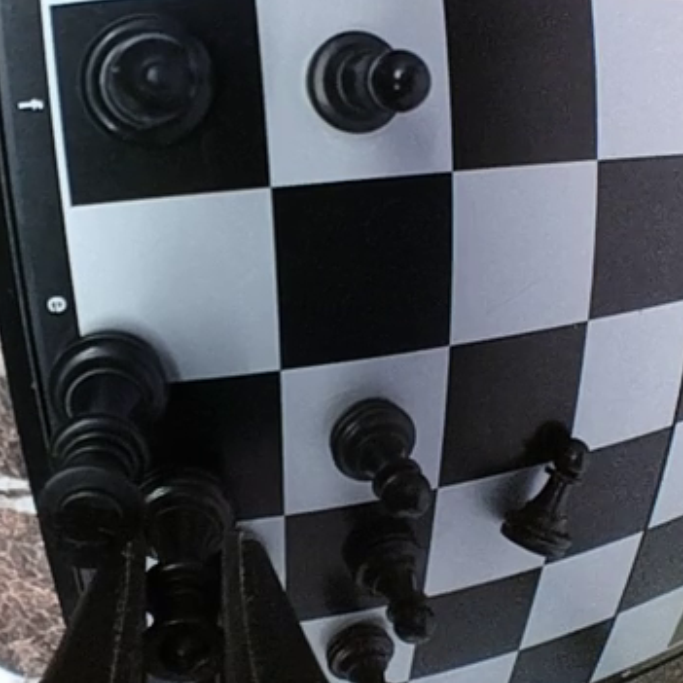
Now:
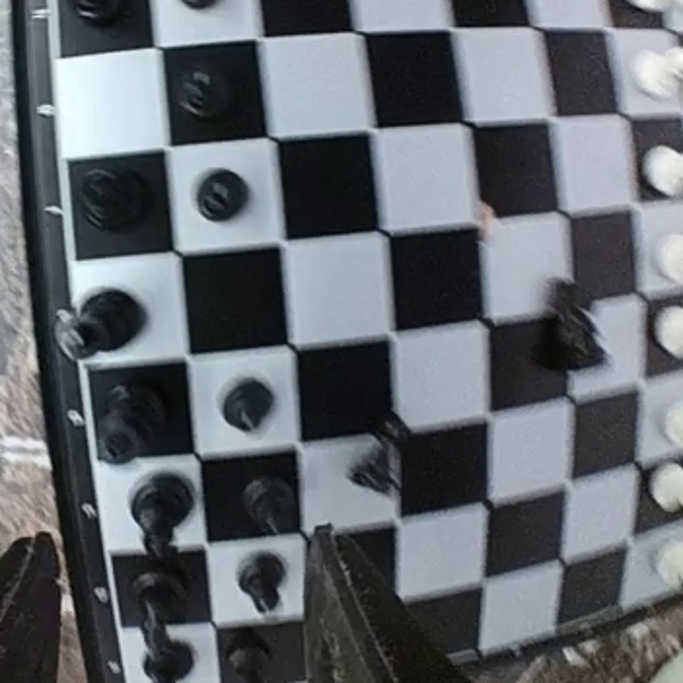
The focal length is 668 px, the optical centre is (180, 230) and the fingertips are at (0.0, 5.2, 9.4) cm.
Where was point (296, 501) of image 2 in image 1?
[425, 564]
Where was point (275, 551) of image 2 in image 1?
[379, 624]
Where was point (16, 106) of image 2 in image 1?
out of view
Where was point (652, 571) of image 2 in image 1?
out of view
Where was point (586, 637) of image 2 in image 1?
out of view
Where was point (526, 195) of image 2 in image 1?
out of view
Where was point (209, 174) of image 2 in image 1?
[333, 41]
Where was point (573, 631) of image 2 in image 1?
[682, 649]
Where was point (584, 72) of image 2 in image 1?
out of view
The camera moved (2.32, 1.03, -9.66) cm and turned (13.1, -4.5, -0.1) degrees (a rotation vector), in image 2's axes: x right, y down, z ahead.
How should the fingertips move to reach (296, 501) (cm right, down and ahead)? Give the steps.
In image 1: (425, 564)
Lens distortion: large, but it has little effect on this depth
With the camera's turn undone = (425, 564) rotated by (-13.1, 4.5, 0.1) degrees = (533, 803)
Parallax in y = 803 − 501 = 302 px
Pixels from centre = 803 − 230 = 573 px
Depth = (focal length × move down − pixels from centre × move ahead) ÷ parallax = (668 × 1.03 − 573 × (-9.66)) ÷ 302 = (688.04 − (-5535.18)) ÷ 302 = 6223.22 ÷ 302 = 20.6 cm
Right of the camera ≈ 3.8 cm
Down from the camera ≈ 8.9 cm
From the fingertips = (right, down, depth) − fingertips = (3.8, 8.9, 20.6) − (0.0, 5.2, 9.4) = (3.8, 3.7, 11.2) cm
Between the fingers? no
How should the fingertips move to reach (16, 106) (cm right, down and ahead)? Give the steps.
In image 1: out of view, so can't triangulate
Estimated depth ≈ 20.1 cm
Right of the camera ≈ -5.1 cm
Down from the camera ≈ -3.9 cm
From the fingertips = (right, down, depth) − fingertips = (-5.1, -3.9, 20.1) − (0.0, 5.2, 9.4) = (-5.1, -9.1, 10.7) cm
Between the fingers? no
